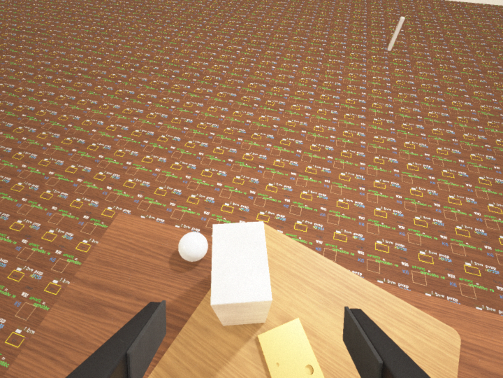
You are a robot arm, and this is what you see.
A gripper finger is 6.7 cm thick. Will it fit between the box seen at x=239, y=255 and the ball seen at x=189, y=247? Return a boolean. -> false
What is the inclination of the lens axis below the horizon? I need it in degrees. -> 53 degrees
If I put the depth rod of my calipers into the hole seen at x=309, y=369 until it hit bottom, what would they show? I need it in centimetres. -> 0.7 cm
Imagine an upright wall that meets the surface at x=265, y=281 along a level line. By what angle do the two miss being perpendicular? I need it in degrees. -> 0 degrees
